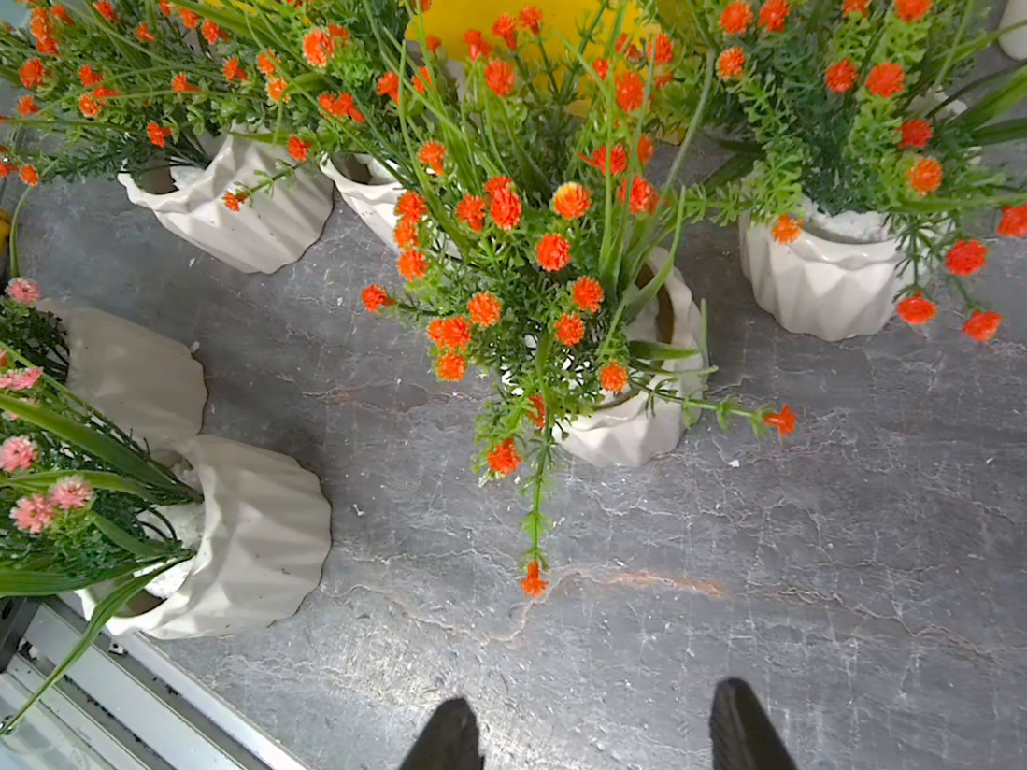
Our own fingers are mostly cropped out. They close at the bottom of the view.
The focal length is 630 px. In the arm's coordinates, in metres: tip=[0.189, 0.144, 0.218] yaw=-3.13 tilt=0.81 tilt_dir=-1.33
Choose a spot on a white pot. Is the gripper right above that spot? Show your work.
White pot: pixel (255, 531)
Going straight down, the gripper lands at: (691, 657)
Gap right in the image ≈ -0.198 m
Gap up in the image ≈ 0.052 m
Image right, in the arm's axes = (cos(yaw), sin(yaw)) = (cos(-3.13), sin(-3.13)) = (-1.000, -0.012)
Image up, in the arm's axes = (-sin(yaw), cos(yaw)) = (0.012, -1.000)
Move = gap right · image right + gap up · image up = -0.198 · (-1.000, -0.012) + 0.052 · (0.012, -1.000) = (0.199, -0.050) m
New position = tip + move = (0.189, 0.144) + (0.199, -0.050) = (0.388, 0.094) m
Length of the move = √(0.199² + (-0.050)²) = 0.205 m
Lined up (within 0.02 m)? 0.205 ≥ 0.02, so no
